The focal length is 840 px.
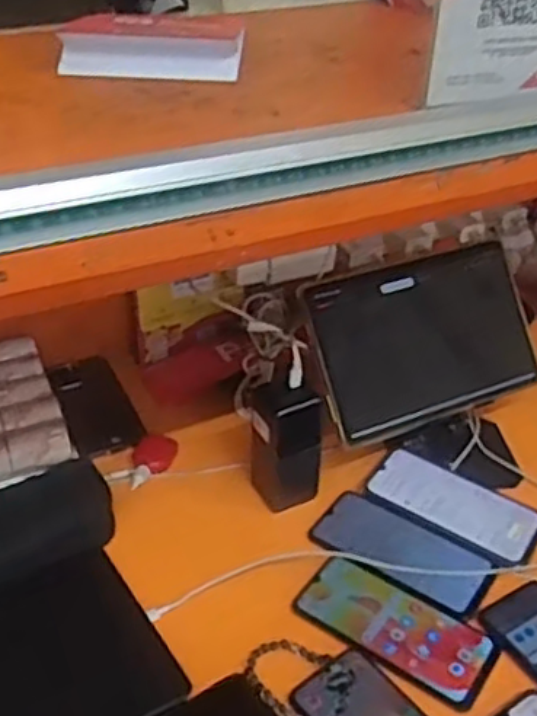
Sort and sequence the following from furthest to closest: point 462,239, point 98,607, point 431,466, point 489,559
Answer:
point 462,239, point 431,466, point 489,559, point 98,607

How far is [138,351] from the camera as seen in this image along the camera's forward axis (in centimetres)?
102.0

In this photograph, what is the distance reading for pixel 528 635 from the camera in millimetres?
715

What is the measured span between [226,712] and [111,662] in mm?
97

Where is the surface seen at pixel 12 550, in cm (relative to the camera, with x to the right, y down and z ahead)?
(-20.1, 15.1, 66.8)

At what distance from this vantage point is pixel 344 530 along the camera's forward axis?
800 millimetres

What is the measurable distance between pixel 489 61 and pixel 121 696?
0.561 m

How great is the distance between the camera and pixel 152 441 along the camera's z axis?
2.962 feet

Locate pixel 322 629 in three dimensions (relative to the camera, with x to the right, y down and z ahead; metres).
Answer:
(0.045, 0.228, 0.720)

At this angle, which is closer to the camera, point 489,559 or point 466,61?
point 466,61

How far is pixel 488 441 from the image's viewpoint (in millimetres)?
913

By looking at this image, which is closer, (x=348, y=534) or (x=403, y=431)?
(x=348, y=534)

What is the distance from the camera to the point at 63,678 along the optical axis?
0.653 meters

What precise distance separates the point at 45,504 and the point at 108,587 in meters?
0.087

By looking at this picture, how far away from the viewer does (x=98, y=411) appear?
946mm

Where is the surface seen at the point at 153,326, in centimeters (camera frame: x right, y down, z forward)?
(-13.6, -3.7, 98.8)

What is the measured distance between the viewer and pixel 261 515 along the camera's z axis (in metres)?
0.822

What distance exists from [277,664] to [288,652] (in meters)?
0.014

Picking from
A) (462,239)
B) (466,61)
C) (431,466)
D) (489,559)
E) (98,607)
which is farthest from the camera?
(462,239)

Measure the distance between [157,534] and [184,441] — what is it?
11.8cm

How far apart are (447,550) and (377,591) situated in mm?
81

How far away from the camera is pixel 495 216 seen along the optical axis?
112.3 cm

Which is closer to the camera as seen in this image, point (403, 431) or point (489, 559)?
point (489, 559)
